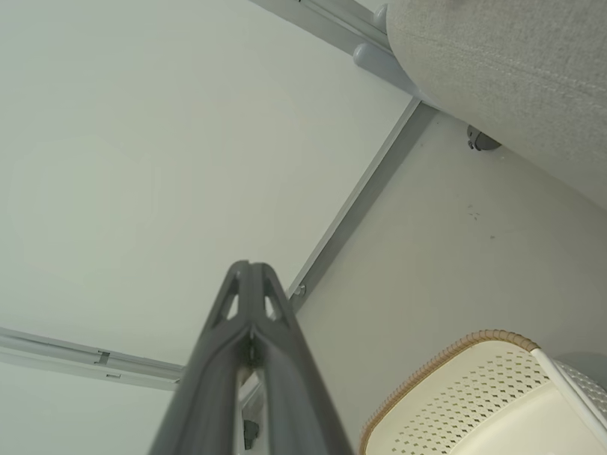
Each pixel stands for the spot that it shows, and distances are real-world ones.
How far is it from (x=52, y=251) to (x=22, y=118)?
1.034 ft

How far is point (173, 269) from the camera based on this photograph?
2.904 feet

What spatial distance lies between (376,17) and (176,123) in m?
0.414

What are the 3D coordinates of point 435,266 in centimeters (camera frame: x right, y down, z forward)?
(23.3, 7.2, 70.5)

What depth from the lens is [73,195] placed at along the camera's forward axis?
72.5 cm

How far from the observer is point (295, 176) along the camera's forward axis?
830 mm

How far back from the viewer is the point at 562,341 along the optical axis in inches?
19.62

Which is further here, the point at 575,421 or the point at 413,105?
the point at 413,105

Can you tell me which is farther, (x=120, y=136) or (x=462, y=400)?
(x=120, y=136)

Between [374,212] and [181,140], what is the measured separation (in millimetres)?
474

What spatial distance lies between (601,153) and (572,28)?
70 mm

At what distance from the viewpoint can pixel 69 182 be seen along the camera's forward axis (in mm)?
708

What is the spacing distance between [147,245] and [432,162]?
25.73 inches

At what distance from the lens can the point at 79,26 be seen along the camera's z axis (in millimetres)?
583

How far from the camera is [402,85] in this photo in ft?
2.512

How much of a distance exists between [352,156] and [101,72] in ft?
1.742

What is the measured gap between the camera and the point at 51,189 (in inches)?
27.79

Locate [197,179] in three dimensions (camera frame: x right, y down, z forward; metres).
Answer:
(-0.229, -0.105, 0.777)

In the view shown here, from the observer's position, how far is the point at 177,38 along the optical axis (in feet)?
2.082

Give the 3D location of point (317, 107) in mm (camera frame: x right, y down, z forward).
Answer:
(25, -240, 761)

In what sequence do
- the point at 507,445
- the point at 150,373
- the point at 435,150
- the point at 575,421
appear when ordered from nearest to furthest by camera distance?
1. the point at 575,421
2. the point at 507,445
3. the point at 435,150
4. the point at 150,373

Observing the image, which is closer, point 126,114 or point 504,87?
point 504,87

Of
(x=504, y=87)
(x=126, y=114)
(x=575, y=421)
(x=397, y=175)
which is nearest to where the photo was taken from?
(x=504, y=87)
